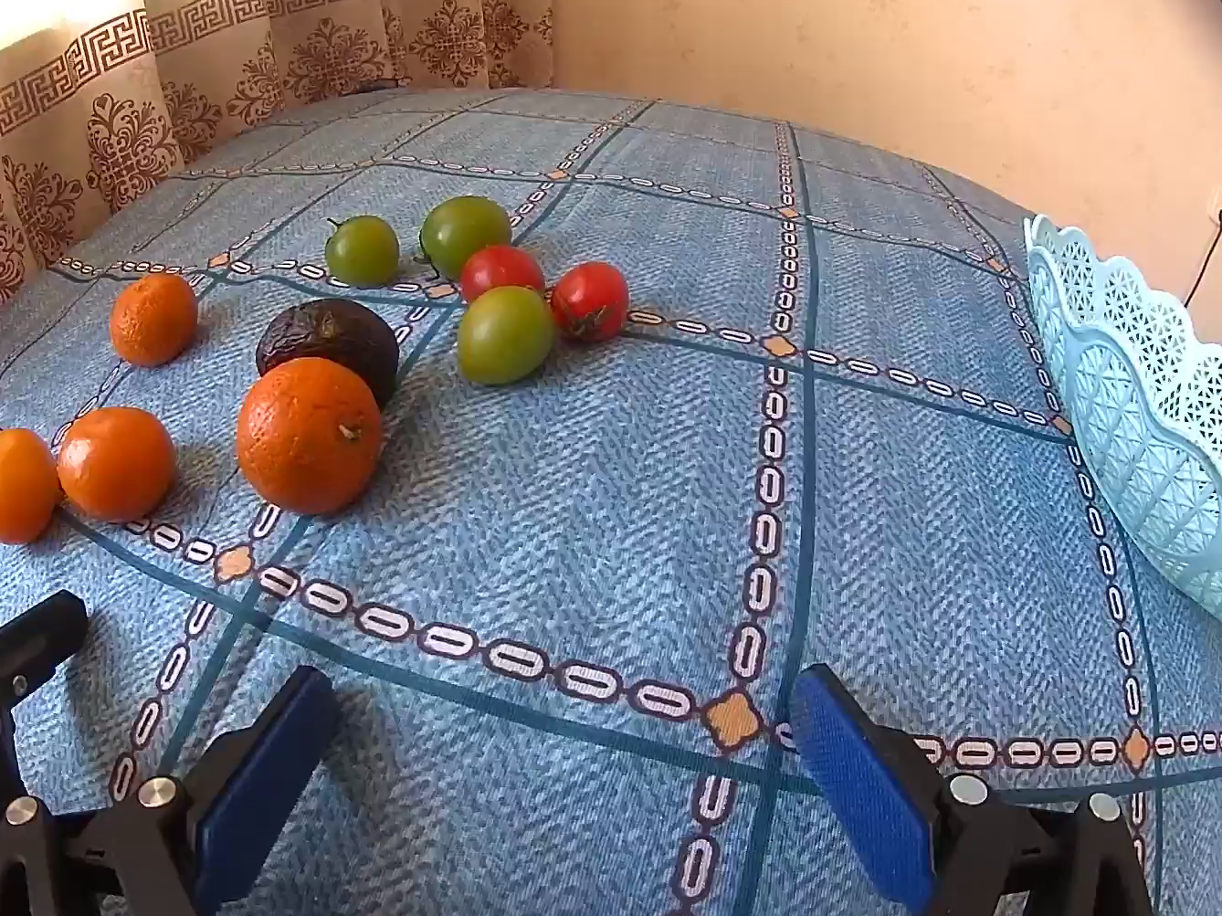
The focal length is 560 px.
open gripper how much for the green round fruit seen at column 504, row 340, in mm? Roughly 28 millimeters.
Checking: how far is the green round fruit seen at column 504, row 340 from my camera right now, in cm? It's about 15.1 centimeters away.
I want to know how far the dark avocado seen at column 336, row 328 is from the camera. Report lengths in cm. 13.4 centimeters or so.
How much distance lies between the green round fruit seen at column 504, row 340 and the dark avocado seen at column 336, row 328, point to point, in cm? roughly 4.7 centimeters
